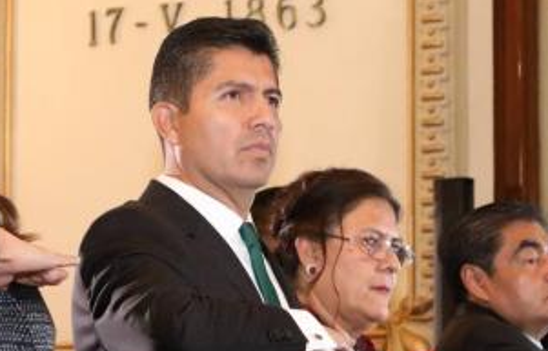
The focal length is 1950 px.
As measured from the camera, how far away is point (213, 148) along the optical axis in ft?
10.3

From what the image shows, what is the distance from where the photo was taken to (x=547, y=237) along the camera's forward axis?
4.65 meters

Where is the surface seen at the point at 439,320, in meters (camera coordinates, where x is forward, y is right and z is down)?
(5.32, 0.45, 0.40)

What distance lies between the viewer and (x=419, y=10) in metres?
7.07

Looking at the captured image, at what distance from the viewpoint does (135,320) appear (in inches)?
110

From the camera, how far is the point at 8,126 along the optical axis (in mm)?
7733

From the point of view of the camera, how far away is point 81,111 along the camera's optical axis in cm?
764

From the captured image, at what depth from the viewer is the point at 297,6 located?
730 cm

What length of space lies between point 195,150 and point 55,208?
4542 millimetres

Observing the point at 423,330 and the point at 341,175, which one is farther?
the point at 423,330

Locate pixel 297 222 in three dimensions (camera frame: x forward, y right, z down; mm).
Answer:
(3840, 47, 93)

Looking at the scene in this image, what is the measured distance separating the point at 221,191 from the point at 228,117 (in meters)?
0.13

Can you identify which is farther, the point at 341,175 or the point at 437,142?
the point at 437,142

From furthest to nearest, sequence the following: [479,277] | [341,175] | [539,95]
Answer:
[539,95] > [479,277] > [341,175]

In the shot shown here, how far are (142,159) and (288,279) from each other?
4.07 metres

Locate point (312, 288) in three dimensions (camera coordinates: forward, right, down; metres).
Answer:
(3.79, 0.07, 0.22)

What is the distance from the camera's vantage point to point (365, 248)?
377 centimetres

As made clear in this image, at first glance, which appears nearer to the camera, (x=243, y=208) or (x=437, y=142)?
(x=243, y=208)

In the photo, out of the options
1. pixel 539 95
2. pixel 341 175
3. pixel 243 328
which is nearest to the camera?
pixel 243 328

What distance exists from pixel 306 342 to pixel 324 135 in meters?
4.44

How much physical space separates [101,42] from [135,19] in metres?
0.18

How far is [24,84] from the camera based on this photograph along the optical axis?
7.75 metres

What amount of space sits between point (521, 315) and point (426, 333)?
2337 millimetres
